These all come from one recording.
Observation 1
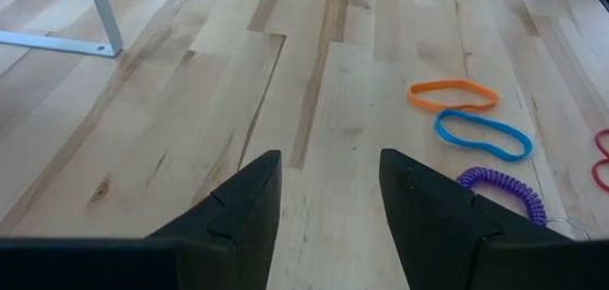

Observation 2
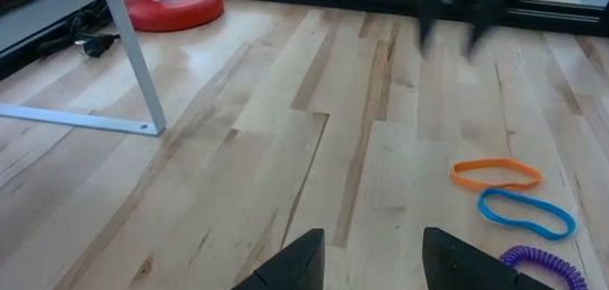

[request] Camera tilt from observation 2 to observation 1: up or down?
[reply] down
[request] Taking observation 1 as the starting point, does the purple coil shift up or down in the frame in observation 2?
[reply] down
